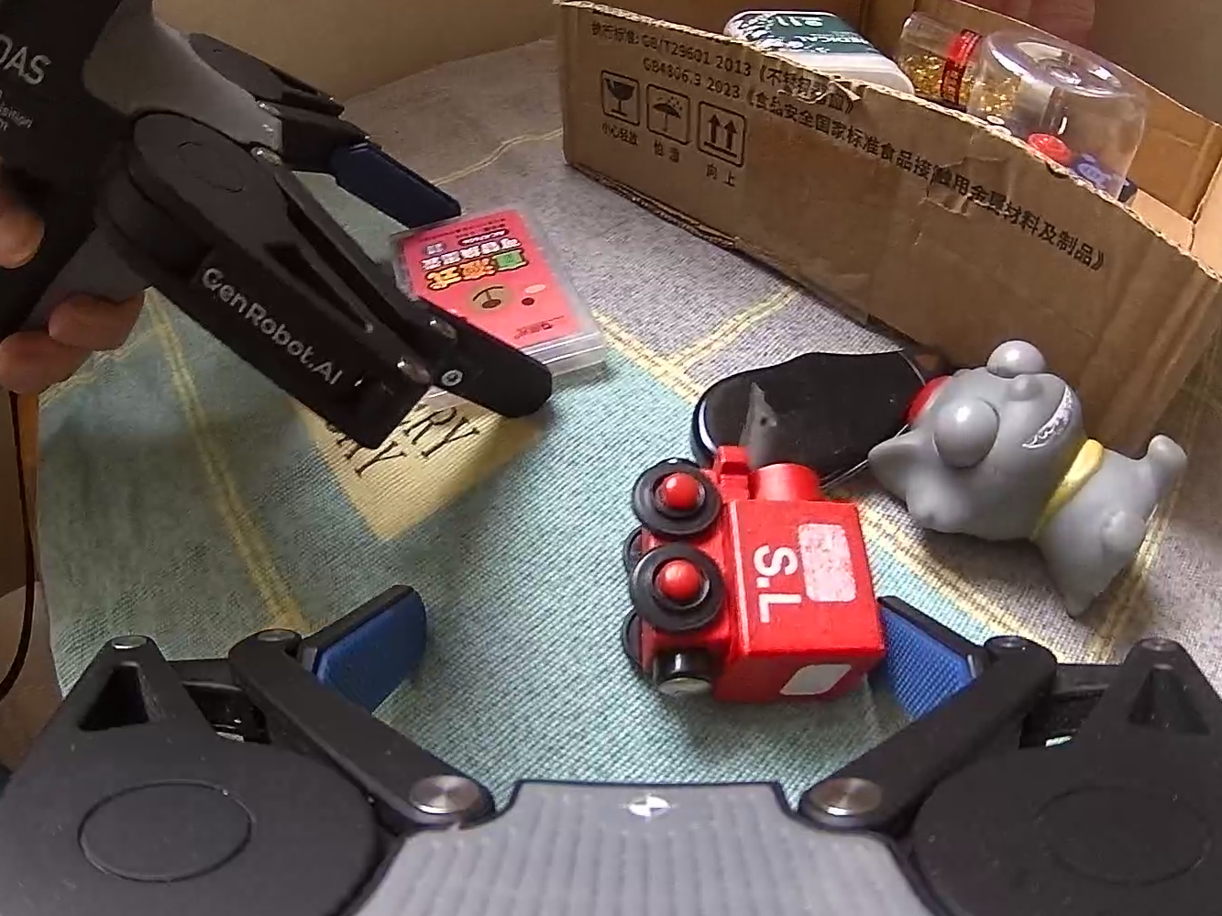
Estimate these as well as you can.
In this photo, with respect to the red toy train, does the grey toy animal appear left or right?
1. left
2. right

2.

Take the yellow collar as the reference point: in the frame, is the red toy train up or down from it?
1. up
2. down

2.

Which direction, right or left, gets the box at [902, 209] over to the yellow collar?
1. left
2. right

2.

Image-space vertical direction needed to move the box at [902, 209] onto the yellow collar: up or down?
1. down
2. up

1.

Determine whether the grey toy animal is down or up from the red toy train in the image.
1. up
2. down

1.

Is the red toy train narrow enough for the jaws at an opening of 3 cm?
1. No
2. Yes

1.

